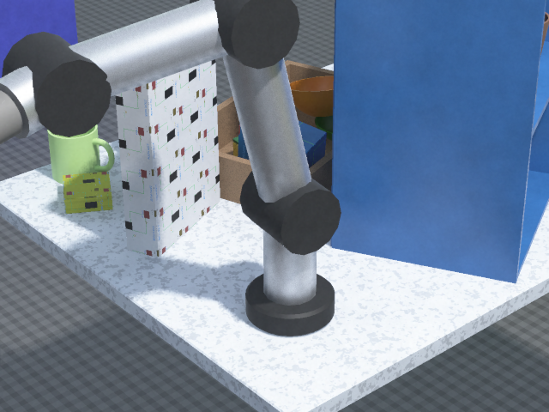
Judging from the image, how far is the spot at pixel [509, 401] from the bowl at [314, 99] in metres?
1.04 metres or so.
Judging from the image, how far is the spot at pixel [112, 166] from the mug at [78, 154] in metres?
0.06 metres or so.
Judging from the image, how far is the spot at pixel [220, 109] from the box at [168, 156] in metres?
0.33 metres or so.
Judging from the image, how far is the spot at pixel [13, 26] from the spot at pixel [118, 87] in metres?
2.95 metres or so.
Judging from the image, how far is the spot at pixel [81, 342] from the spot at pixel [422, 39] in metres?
1.62 metres or so.
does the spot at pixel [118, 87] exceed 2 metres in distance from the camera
no
